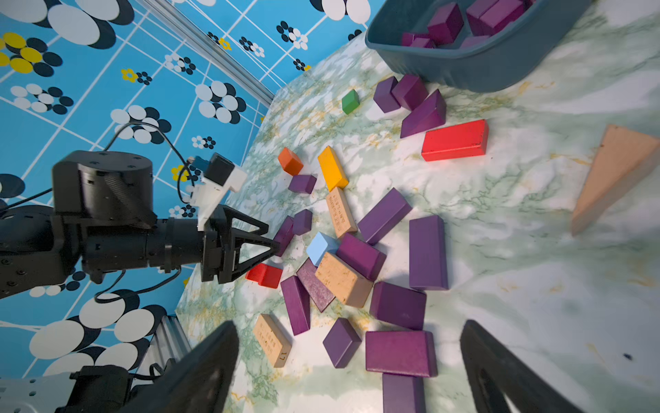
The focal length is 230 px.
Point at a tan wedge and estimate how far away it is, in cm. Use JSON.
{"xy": [614, 168], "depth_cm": 13.4}
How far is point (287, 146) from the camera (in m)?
0.529
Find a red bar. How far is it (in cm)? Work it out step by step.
Position in the image: (454, 141)
Opposite edges: (453, 125), (457, 158)
Span in pixels = √((457 - 453)² + (158 - 125)²) = 33 px
Real span ≈ 3.2 cm
Depth = focal length × real span / span in pixels = 230 × 3.2 / 33 = 22.3 cm
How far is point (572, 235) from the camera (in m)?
0.156
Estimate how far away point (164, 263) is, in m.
0.286
